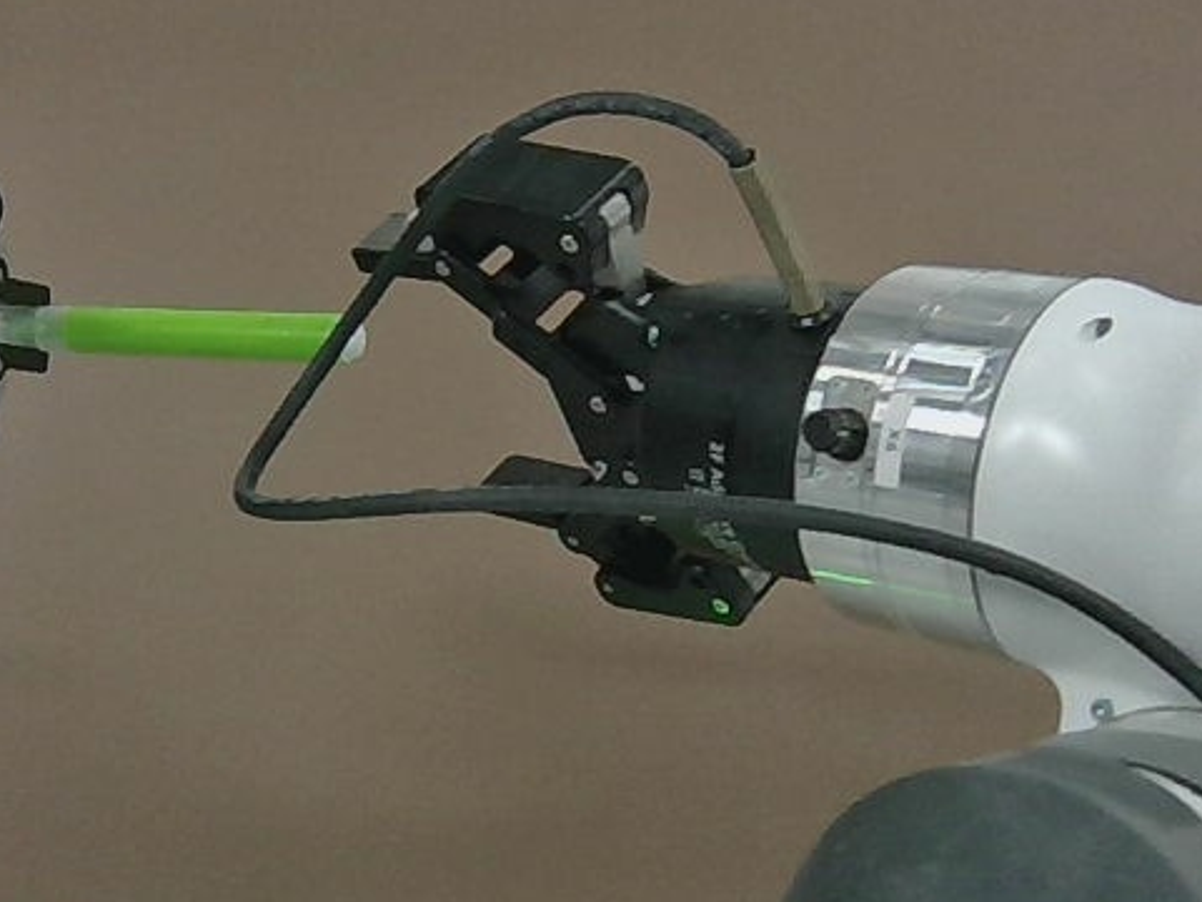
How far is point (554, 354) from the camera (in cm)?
46.1
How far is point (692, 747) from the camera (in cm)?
85.9
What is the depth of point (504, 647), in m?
0.867
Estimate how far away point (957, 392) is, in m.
0.367
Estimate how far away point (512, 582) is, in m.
0.878
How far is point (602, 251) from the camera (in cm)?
43.7
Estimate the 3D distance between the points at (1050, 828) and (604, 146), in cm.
67.7
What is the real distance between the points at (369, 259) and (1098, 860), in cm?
29.7
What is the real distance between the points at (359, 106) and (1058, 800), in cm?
71.0
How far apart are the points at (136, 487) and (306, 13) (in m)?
0.270
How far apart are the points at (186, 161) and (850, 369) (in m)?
0.604
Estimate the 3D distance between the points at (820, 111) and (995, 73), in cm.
9.8
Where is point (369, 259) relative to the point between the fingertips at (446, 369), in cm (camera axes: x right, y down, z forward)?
-1.9, -3.0, -3.6
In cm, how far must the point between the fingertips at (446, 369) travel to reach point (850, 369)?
18.4
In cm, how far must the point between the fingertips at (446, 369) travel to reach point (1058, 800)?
29.4
